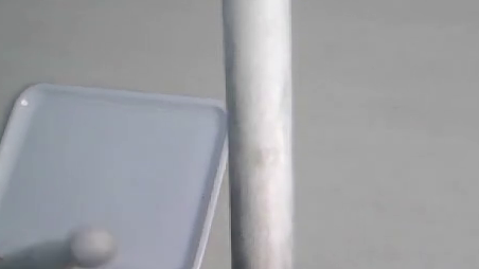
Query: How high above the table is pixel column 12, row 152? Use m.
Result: 0.000 metres
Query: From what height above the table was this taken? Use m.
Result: 0.454 metres
